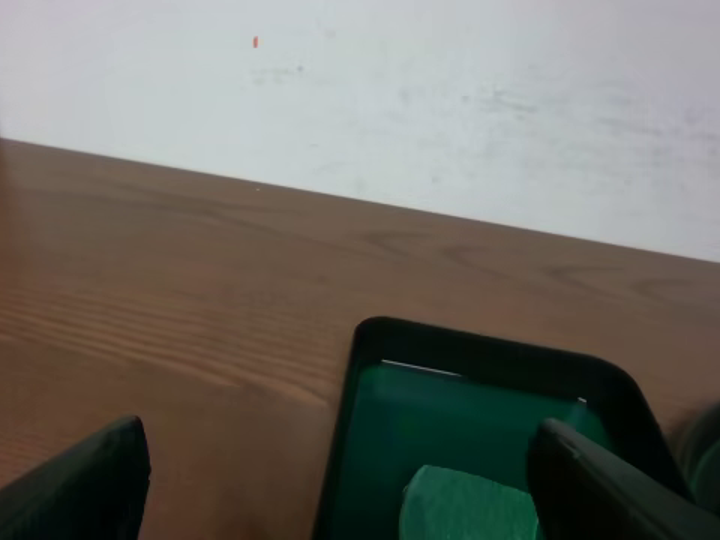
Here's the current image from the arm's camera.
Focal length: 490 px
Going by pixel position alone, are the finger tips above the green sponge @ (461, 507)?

Yes.

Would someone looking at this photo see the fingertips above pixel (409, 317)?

No.

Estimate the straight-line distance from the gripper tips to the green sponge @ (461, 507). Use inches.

Close to 6.7 inches.

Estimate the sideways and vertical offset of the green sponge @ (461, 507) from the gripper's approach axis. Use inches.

Move the gripper 2.3 inches right and 5.2 inches down.

